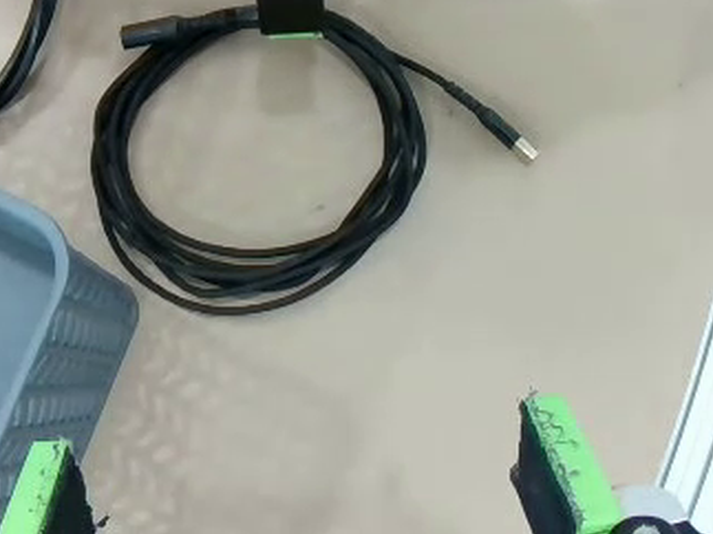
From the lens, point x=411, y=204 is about 398 mm away.
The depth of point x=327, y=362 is 388 mm.
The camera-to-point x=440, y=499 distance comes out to 379 mm.
